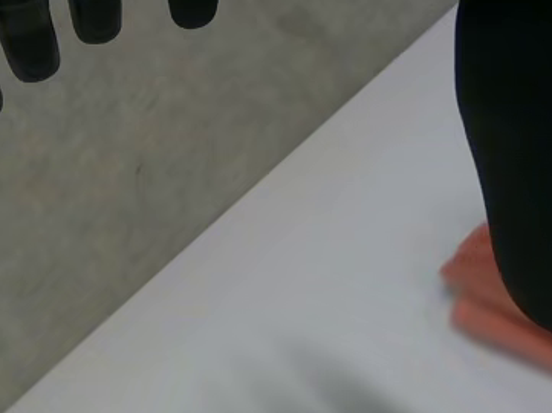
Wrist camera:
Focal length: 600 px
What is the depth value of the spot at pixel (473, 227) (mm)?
351 mm

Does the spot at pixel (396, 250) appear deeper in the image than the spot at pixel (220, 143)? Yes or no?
no

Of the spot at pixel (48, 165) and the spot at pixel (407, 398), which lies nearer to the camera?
the spot at pixel (407, 398)

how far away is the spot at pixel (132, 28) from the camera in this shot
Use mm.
621 mm

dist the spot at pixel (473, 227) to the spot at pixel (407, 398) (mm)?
120 mm

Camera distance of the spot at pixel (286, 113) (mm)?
692 mm

